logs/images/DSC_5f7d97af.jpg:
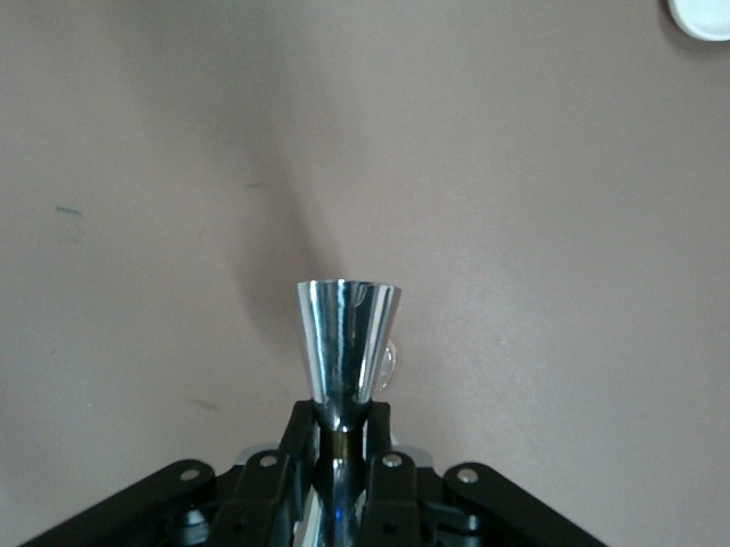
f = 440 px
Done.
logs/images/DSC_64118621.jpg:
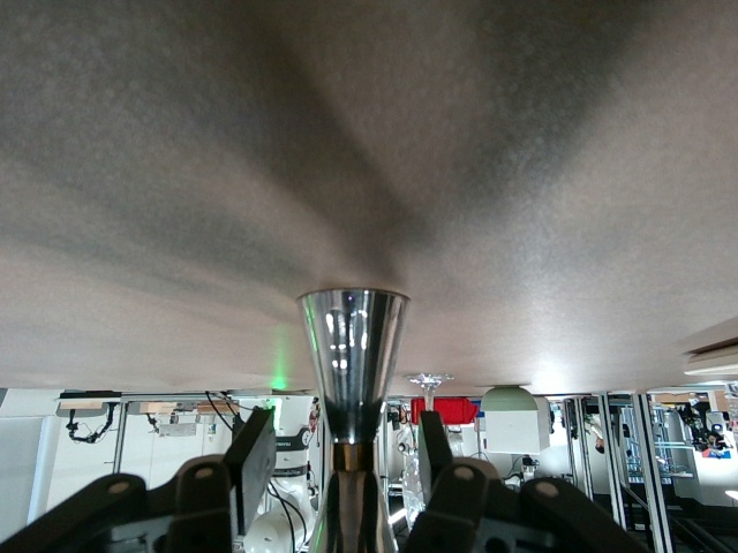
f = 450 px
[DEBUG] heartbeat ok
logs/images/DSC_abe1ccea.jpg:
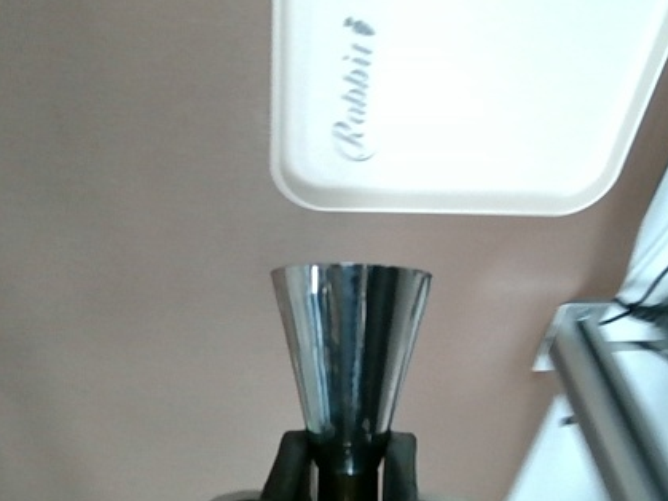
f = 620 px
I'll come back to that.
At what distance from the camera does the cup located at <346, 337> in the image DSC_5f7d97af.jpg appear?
Approx. 5.7 in.

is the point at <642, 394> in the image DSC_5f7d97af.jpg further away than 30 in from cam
No.

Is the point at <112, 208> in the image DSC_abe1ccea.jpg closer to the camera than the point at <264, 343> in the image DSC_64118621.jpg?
No.

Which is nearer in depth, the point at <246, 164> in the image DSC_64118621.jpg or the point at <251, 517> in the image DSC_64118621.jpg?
The point at <246, 164> in the image DSC_64118621.jpg.

